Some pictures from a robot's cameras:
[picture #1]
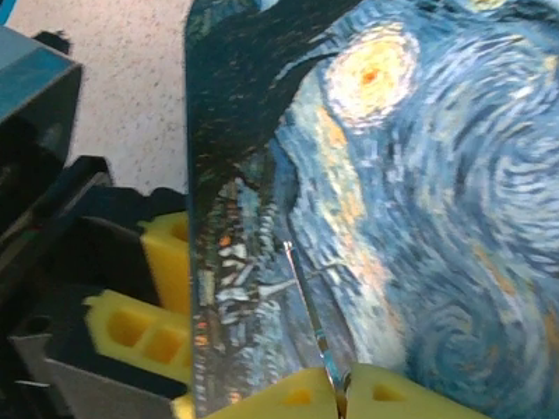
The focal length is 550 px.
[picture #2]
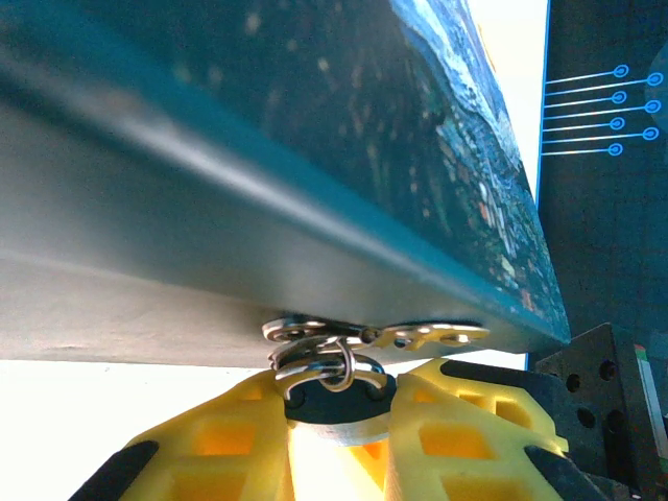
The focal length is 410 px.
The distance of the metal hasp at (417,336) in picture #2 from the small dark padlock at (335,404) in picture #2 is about 0.022 metres.
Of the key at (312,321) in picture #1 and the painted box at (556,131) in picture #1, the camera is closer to the painted box.
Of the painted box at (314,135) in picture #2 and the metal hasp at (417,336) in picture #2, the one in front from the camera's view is the painted box.
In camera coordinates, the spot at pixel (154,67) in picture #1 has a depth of 0.335 metres.
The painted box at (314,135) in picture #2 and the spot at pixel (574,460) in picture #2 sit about 0.123 metres from each other.
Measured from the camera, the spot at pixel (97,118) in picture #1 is 0.372 metres away.
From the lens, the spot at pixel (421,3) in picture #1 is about 0.110 metres away.
